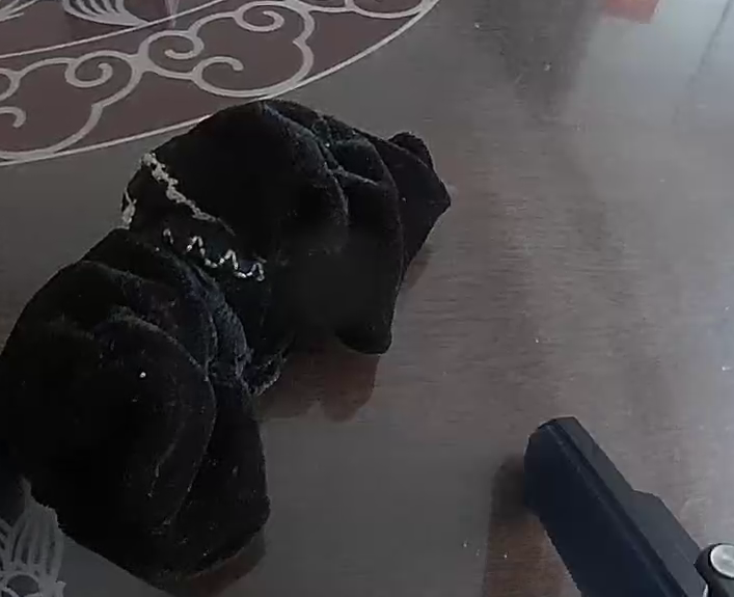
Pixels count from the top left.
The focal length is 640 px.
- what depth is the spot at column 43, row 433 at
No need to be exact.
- 8 cm.
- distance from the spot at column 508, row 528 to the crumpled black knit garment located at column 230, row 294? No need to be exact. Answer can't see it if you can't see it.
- 7 cm.
